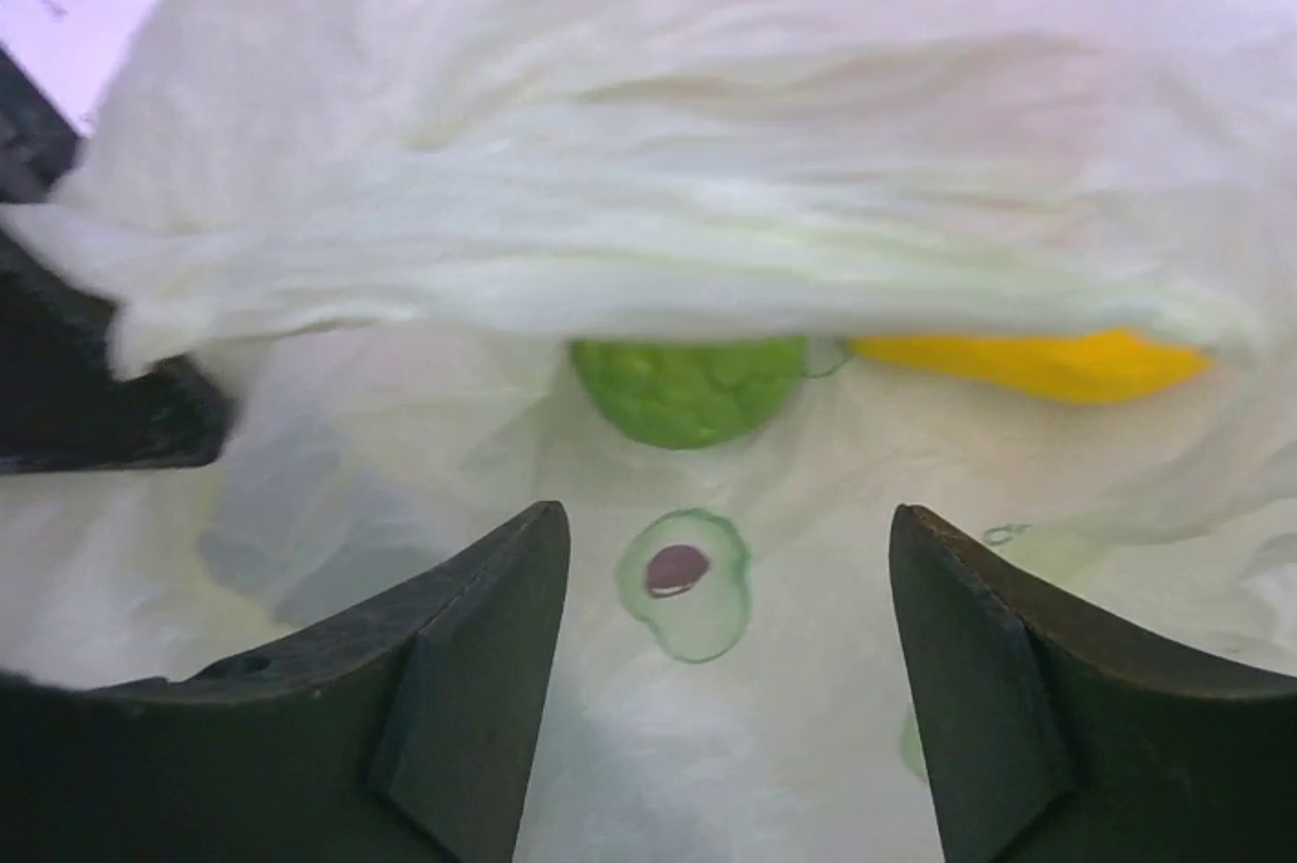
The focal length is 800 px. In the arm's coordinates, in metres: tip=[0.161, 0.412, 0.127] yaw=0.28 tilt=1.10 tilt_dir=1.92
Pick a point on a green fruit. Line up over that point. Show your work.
Green fruit: pixel (686, 395)
Where the gripper would land: (776, 555)
Offset right in the image ≈ -0.026 m
Offset up in the image ≈ 0.049 m
Image right, in the arm's axes = (cos(yaw), sin(yaw)) = (cos(0.28), sin(0.28)) = (0.961, 0.276)
Image up, in the arm's axes = (-sin(yaw), cos(yaw)) = (-0.276, 0.961)
Move = offset right · image right + offset up · image up = -0.026 · (0.961, 0.276) + 0.049 · (-0.276, 0.961) = (-0.039, 0.040) m
Target = tip + move = (0.161, 0.412) + (-0.039, 0.040) = (0.122, 0.452) m
Distance to move = √((-0.039)² + 0.040²) = 0.056 m
Lined up already (within 0.02 m)? 0.056 ≥ 0.02, so no
